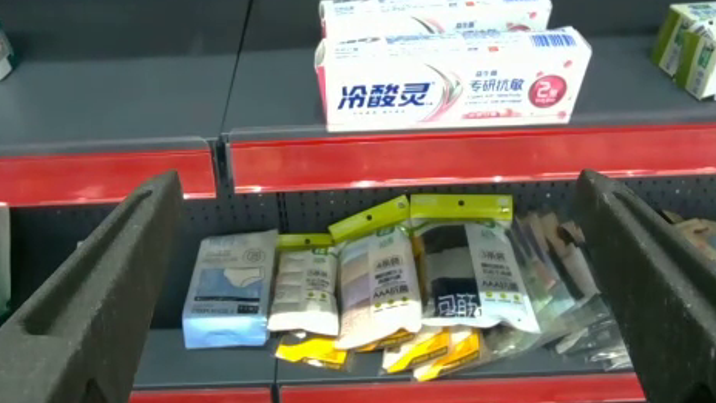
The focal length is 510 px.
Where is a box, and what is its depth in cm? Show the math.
Position in the image: (472, 79)
Opposite edges: (319, 84), (584, 75)
Size in the image = √((584 - 319)² + (84 - 75)²) = 265 px
True size ≈ 18.3 cm
Depth = focal length × true size / size in the image = 510 × 18.3 / 265 = 35.2 cm
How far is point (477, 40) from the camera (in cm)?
35.2
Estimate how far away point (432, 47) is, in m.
0.346
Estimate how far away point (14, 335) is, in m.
0.079
